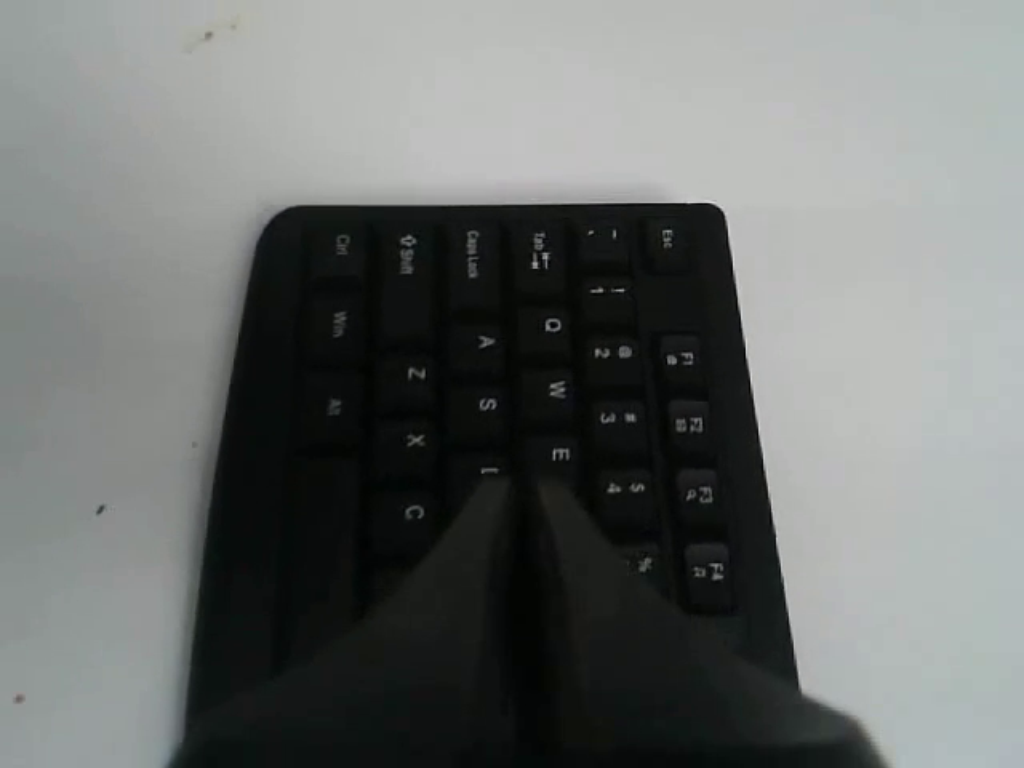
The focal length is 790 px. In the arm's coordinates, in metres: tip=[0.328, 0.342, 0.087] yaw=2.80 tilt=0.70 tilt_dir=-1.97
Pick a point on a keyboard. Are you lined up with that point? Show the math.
Keyboard: pixel (432, 351)
Spot straight below the gripper: (489, 597)
Error right in the image ≈ -0.018 m
Error up in the image ≈ 0.065 m
Image right, in the arm's axes = (cos(yaw), sin(yaw)) = (cos(2.80), sin(2.80)) = (-0.942, 0.335)
Image up, in the arm's axes = (-sin(yaw), cos(yaw)) = (-0.335, -0.942)
Move = error right × image right + error up × image up = -0.018 × (-0.942, 0.335) + 0.065 × (-0.335, -0.942) = (-0.005, -0.067) m
Target = tip + move = (0.328, 0.342) + (-0.005, -0.067) = (0.323, 0.275) m
Distance to move = √((-0.005)² + (-0.067)²) = 0.067 m
Lined up (within 0.02 m)? 0.067 ≥ 0.02, so no
